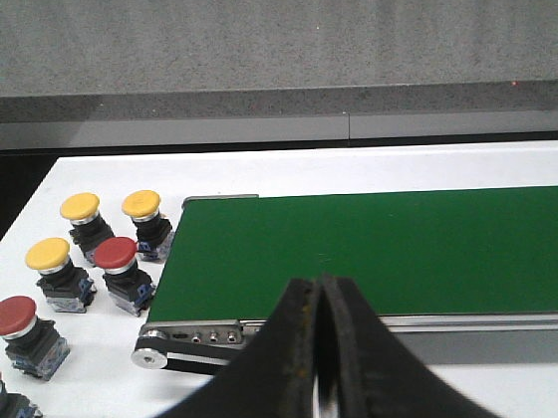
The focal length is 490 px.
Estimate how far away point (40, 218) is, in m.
0.602
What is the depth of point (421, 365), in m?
0.078
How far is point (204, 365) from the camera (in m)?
0.397
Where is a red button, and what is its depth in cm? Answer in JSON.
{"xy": [16, 309], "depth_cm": 40.3}
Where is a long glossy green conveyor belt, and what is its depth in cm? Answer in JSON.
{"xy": [532, 249], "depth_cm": 42.9}
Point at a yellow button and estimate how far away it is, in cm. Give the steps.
Position in the image: (50, 252)
Edge pixels: (27, 253), (68, 253)
Apparent size = 68 - 27 = 41 px
Actual size ~ 3.7 cm
Distance = focal length * actual size / apparent size = 490 * 3.7 / 41 = 44.2 cm
